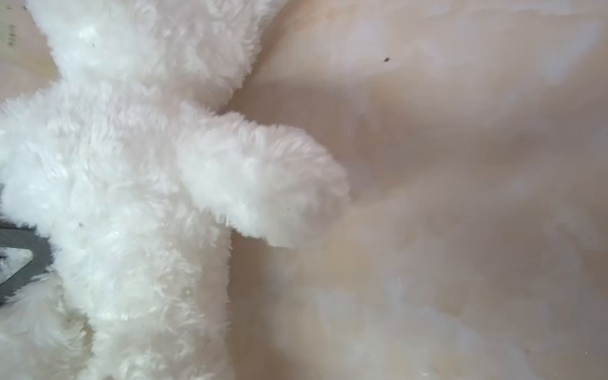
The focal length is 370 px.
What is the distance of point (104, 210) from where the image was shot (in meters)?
0.143

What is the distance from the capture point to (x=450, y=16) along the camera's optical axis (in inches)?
7.14

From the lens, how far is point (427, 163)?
171mm

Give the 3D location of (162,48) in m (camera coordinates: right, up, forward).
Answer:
(-0.068, 0.064, 0.169)

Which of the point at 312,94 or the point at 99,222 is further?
the point at 312,94

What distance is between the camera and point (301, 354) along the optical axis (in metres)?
0.178

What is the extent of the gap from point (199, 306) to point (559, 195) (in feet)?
0.453

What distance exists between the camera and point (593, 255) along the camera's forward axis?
0.138 m

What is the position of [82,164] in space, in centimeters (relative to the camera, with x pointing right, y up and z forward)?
(-9.5, 1.0, 14.5)

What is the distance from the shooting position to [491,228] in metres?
0.153

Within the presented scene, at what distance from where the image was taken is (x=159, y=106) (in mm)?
157

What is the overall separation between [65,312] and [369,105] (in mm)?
171

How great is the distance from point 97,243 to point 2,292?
2.60 inches

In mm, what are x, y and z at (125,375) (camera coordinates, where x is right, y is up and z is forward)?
(-67, -65, 128)

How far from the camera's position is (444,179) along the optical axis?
0.543 feet

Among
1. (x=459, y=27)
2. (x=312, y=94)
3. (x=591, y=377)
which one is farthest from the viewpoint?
(x=312, y=94)

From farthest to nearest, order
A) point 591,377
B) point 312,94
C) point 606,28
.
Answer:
point 312,94, point 606,28, point 591,377

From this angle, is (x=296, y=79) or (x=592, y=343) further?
(x=296, y=79)

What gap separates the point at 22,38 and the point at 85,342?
37.2 cm

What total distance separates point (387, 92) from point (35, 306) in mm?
192

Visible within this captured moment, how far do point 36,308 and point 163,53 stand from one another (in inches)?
5.05

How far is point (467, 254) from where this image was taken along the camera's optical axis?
15.5 cm
